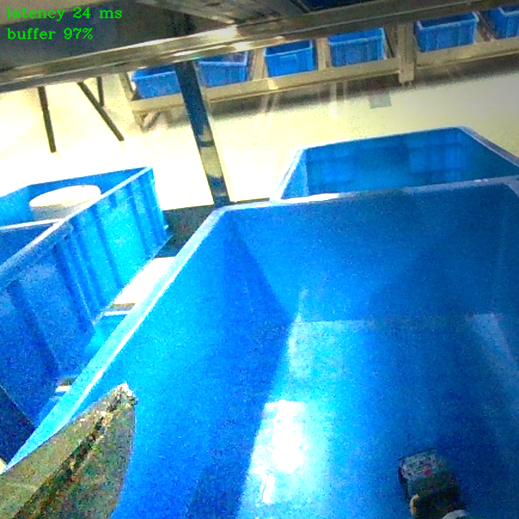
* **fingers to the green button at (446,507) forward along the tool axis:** 0.15 m.
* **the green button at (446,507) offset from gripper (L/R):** Right by 0.10 m.
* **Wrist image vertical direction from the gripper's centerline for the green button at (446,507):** Down.
